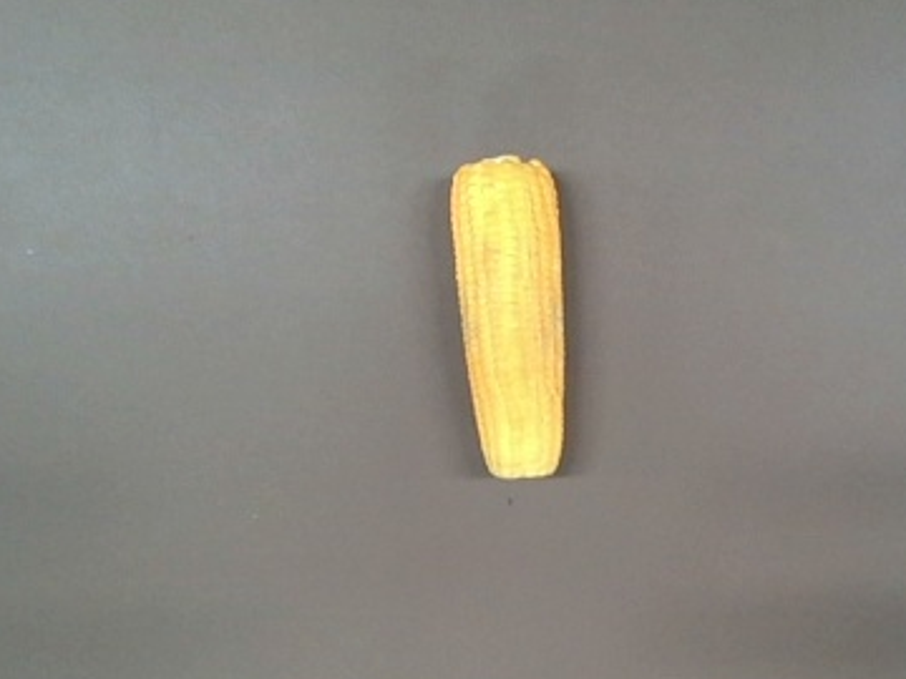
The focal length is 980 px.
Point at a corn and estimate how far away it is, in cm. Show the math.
Position in the image: (507, 199)
Edges: (500, 157), (522, 475)
Size in the image = √((522 − 500)² + (475 − 157)²) = 319 px
Real size ≈ 15.2 cm
Depth = focal length × real size ÷ size in the image = 980 × 15.2 ÷ 319 = 46.7 cm
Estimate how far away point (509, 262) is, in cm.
45.4
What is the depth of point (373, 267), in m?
0.495
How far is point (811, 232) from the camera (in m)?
0.496
